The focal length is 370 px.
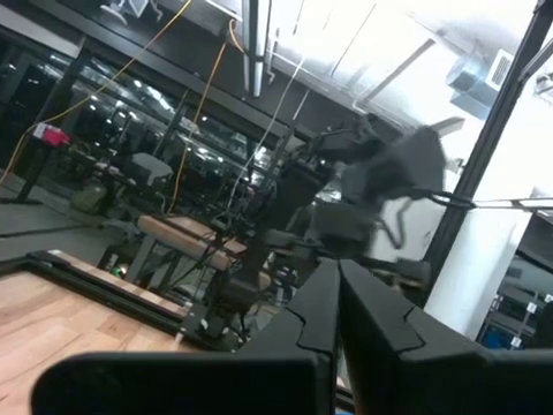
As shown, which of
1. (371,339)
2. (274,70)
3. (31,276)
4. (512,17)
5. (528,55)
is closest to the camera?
(371,339)

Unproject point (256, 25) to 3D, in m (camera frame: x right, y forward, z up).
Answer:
(-0.150, 2.864, 1.383)

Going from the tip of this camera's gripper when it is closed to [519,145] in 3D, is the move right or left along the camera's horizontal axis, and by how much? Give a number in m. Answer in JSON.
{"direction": "right", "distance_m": 2.234}

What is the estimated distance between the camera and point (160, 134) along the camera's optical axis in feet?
15.889

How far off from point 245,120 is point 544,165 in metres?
3.454

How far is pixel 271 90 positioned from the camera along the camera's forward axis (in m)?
5.080

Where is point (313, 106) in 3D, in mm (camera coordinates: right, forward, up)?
(524, 5147, 1393)

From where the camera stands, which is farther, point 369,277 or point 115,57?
point 115,57

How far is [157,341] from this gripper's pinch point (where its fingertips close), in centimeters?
66.5

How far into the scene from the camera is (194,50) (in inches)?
197.48

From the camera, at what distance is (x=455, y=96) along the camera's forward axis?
3090 mm

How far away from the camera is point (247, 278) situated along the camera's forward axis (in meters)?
0.739

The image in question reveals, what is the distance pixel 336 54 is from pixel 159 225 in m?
3.126

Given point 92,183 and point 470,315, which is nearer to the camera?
point 470,315

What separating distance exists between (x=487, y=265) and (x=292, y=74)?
11.571 feet

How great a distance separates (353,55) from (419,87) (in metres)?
0.809

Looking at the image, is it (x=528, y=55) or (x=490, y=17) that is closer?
(x=528, y=55)

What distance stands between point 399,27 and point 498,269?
9.985ft

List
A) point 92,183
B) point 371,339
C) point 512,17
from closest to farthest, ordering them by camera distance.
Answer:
point 371,339 < point 512,17 < point 92,183

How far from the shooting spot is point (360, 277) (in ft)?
0.294

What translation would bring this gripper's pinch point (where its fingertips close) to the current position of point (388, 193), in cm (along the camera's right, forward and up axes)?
(10.3, 29.0, 3.6)

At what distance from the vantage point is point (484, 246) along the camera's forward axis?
14.204ft

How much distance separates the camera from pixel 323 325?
66 millimetres

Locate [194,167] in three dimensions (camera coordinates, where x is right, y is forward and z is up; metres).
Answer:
(-1.032, 4.819, 0.501)

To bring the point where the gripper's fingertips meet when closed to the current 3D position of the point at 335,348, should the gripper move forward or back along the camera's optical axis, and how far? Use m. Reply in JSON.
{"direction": "back", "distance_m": 0.043}

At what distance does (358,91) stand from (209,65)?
2.003m

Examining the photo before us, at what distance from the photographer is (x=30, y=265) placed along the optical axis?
73.3 cm
